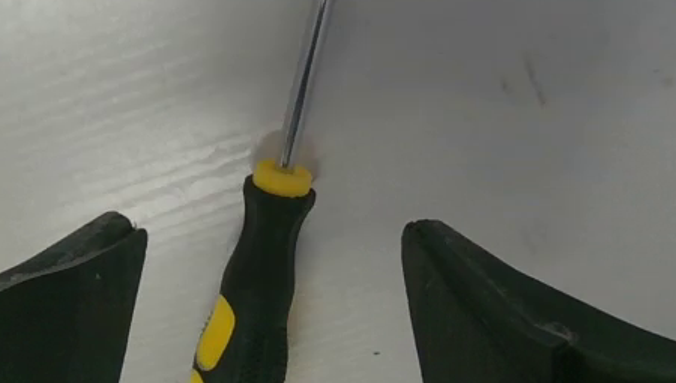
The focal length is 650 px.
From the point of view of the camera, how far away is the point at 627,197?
8.29 inches

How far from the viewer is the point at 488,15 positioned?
18.4 centimetres

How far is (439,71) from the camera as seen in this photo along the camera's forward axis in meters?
0.191

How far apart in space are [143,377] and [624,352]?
0.198 metres

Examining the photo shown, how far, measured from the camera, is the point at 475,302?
10.3 cm

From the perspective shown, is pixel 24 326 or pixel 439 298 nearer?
pixel 24 326

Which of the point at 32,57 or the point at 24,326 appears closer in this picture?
the point at 24,326

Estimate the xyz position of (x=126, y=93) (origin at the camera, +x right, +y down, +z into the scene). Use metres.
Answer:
(-0.064, -0.029, 0.189)

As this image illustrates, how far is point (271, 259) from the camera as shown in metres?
0.199

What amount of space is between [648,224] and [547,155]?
42 mm

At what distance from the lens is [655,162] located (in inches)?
8.10

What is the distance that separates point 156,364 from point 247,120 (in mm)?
99

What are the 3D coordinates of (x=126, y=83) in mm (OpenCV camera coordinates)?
(-63, -32, 188)

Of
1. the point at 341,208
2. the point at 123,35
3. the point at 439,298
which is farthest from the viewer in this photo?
the point at 341,208

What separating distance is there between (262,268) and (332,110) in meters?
0.052

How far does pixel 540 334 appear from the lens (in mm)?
80

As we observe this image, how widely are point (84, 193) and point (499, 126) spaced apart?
131 millimetres

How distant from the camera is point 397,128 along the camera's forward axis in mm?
198

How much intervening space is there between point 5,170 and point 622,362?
0.622 feet

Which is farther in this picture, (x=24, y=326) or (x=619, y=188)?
(x=619, y=188)

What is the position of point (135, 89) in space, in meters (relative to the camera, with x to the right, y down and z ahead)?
(-0.061, -0.031, 0.189)

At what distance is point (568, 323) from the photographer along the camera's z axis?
0.085m

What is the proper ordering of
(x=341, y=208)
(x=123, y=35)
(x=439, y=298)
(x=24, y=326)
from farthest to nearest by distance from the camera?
(x=341, y=208) > (x=123, y=35) > (x=439, y=298) > (x=24, y=326)
